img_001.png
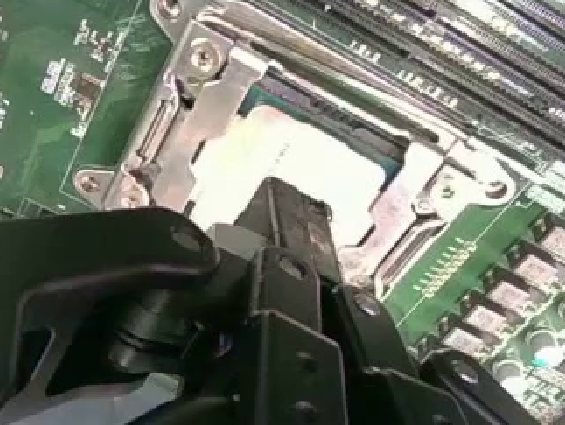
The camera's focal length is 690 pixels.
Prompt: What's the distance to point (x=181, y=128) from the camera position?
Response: 177 mm.

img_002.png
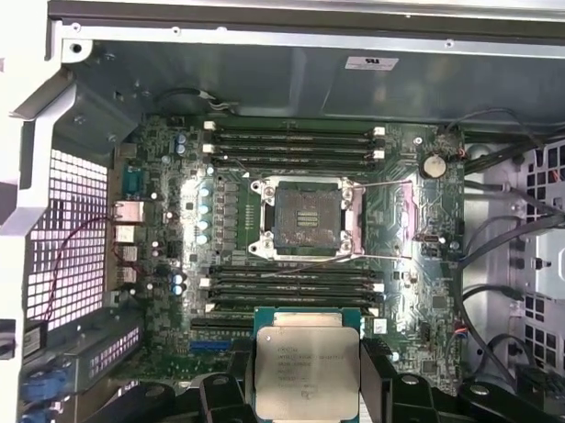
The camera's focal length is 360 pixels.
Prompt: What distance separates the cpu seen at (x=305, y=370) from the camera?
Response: 145 mm.

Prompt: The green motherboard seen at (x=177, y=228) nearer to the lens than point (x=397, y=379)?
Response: No.

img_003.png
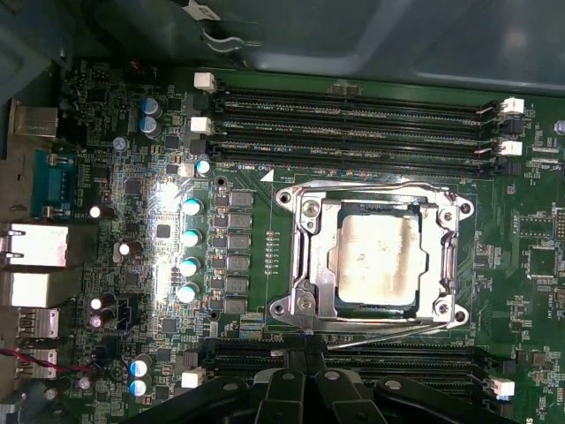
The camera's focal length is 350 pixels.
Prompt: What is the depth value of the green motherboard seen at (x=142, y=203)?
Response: 173 mm.

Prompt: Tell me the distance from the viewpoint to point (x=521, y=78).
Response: 172 mm.

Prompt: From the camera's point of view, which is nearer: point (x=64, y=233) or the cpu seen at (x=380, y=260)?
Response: Point (x=64, y=233).

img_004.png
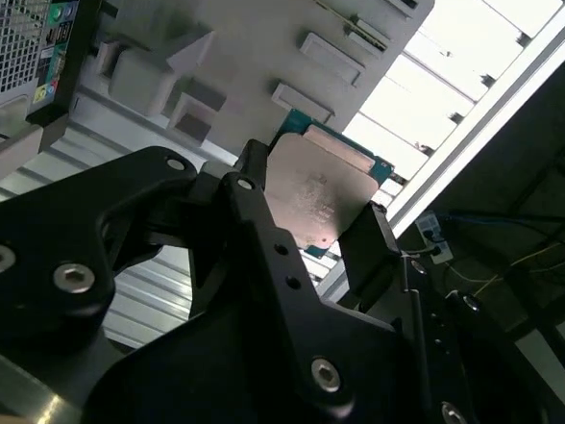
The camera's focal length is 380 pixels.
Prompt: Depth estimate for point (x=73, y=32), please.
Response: 311 mm.

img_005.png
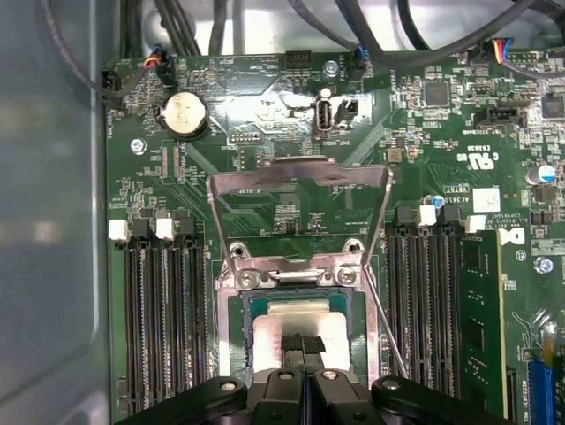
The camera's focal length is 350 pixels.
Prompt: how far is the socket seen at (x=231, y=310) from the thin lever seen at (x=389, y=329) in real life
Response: 76 mm.

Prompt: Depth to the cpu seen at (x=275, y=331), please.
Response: 160 mm.

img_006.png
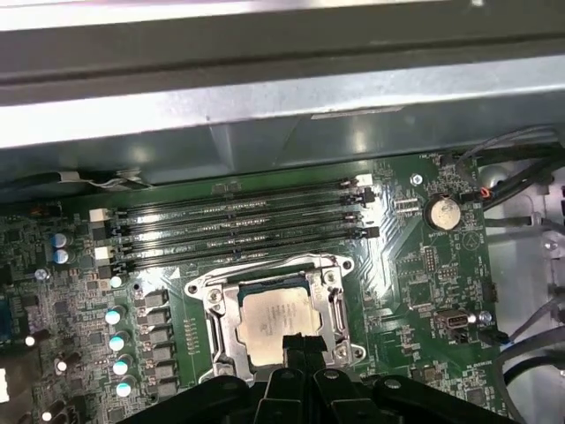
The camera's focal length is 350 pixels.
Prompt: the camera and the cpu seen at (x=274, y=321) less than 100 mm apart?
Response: No.

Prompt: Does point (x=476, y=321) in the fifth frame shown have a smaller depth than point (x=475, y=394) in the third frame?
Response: Yes.

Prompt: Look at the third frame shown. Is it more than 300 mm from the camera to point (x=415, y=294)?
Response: No.

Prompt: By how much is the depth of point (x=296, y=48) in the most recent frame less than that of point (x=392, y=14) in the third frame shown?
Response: 68 mm.

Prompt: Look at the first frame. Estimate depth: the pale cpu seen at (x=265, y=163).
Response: 179 mm.

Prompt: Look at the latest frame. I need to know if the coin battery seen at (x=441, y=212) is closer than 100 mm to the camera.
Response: No.

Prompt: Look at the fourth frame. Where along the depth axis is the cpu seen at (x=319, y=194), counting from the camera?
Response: 145 mm.

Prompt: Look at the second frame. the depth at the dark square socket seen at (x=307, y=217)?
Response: 326 mm.

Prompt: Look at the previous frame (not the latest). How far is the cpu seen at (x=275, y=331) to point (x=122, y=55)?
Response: 161 mm.

